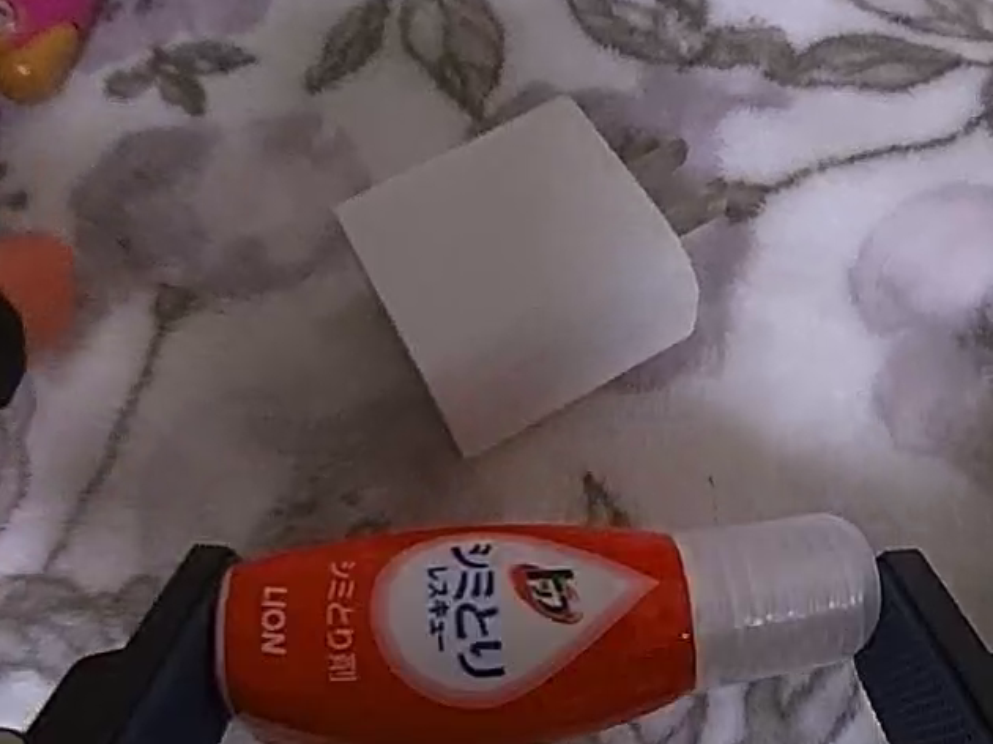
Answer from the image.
- gripper opening for the white block at pixel 513,276 (centimetres): 4.1
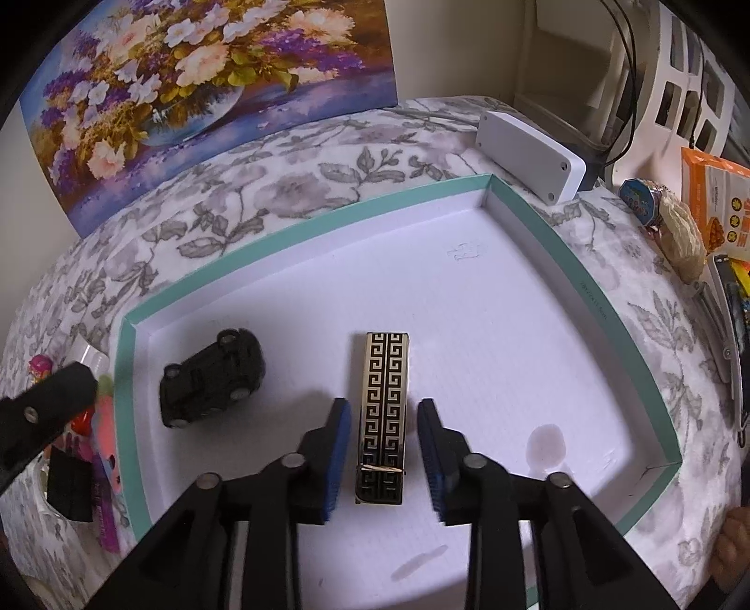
- gripper opening for the patterned case at pixel 383,413 (centimetres): 2.0
